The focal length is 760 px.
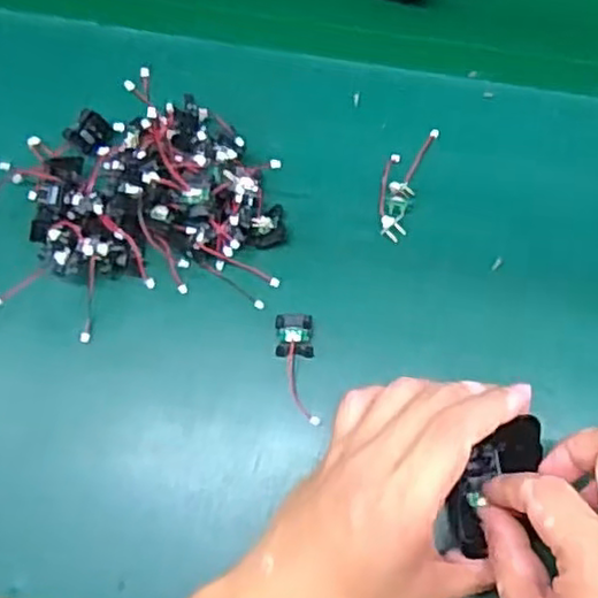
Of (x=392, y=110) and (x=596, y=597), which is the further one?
(x=392, y=110)

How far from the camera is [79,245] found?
0.447 metres

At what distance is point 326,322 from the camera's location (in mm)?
445

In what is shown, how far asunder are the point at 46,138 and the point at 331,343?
22.3cm

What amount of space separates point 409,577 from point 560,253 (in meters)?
0.209

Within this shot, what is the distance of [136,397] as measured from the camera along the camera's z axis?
17.49 inches

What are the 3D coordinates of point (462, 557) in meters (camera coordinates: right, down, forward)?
(0.081, 0.127, 0.375)

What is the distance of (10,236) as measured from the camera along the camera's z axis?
0.471m

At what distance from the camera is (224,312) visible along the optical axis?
45.1 cm

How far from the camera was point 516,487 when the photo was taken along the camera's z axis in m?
0.351

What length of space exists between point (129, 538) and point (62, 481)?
5.0cm

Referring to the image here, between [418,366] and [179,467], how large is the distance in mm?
144

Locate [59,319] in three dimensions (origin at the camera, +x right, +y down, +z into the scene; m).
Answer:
(-0.138, 0.011, 0.458)

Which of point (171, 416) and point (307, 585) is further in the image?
point (171, 416)

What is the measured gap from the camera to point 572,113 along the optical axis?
0.462m

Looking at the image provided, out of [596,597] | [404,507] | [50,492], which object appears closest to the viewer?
[596,597]

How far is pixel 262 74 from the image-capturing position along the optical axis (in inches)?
19.44

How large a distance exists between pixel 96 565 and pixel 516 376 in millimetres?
249

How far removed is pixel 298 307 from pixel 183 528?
134 mm

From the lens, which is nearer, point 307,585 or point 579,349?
point 307,585

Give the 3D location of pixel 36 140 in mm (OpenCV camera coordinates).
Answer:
(-163, -100, 487)

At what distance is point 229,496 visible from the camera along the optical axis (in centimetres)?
42.2

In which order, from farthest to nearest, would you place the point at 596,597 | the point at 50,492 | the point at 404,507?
1. the point at 50,492
2. the point at 404,507
3. the point at 596,597
